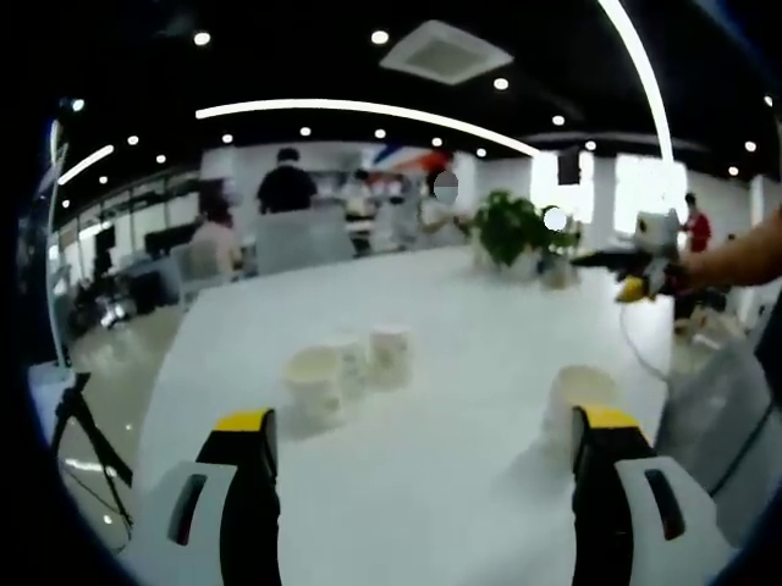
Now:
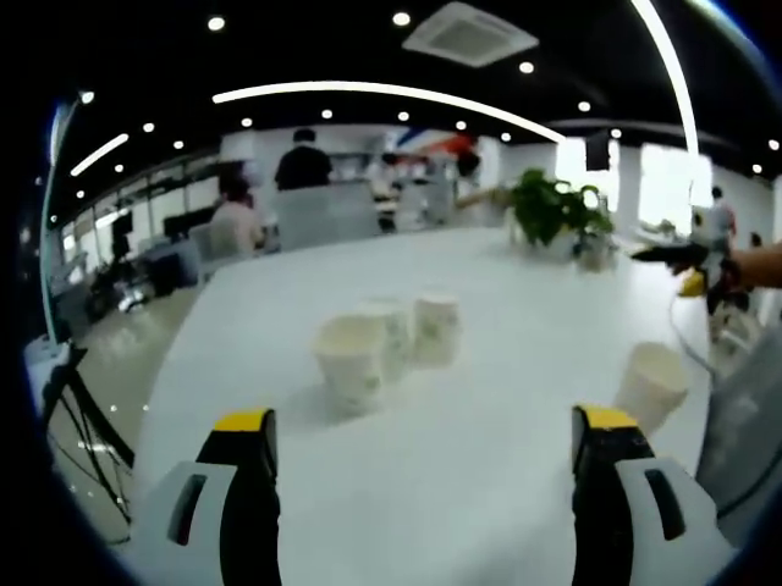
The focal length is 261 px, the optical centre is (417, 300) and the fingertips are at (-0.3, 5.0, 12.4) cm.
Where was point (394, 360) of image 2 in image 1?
[352, 385]
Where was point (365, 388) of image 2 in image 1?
[327, 409]
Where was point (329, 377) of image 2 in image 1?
[298, 400]
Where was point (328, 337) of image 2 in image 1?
[296, 366]
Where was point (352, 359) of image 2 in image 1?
[315, 385]
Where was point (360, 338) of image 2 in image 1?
[321, 366]
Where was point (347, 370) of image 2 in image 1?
[312, 394]
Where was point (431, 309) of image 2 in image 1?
[384, 339]
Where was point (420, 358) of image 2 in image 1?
[379, 381]
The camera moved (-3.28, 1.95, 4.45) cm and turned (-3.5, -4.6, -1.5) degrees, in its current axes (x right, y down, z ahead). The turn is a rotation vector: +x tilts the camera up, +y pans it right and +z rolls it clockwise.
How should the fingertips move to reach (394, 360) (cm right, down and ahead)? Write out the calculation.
Same point in image 1: (352, 385)
Lens distortion: too large to triangulate
Depth ≈ 29.0 cm
Right of the camera ≈ -2.6 cm
Down from the camera ≈ 6.9 cm
From the fingertips = (right, down, depth) − fingertips = (-2.6, 6.9, 29.0) − (-0.3, 5.0, 12.4) = (-2.3, 1.9, 16.6) cm
Between the fingers? no
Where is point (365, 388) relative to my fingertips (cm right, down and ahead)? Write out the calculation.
Same point in image 1: (327, 409)
Lens distortion: too large to triangulate
Depth ≈ 23.3 cm
Right of the camera ≈ -4.8 cm
Down from the camera ≈ 8.4 cm
From the fingertips = (right, down, depth) − fingertips = (-4.8, 8.4, 23.3) − (-0.3, 5.0, 12.4) = (-4.5, 3.4, 10.9) cm
Between the fingers? no
